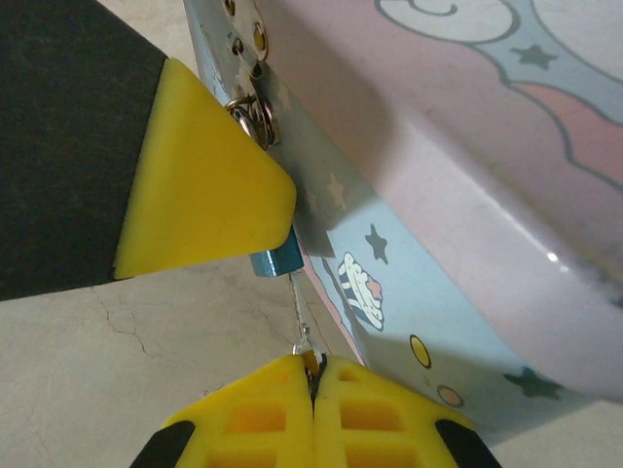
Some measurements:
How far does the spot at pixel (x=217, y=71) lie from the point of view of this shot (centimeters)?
11.5 centimeters.
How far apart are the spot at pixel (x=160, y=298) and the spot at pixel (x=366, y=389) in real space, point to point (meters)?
0.132 meters.
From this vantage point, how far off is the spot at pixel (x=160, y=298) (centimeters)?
17.9 centimeters.
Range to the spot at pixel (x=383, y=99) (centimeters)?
4.5 centimeters.
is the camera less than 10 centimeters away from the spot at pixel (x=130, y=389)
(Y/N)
N.
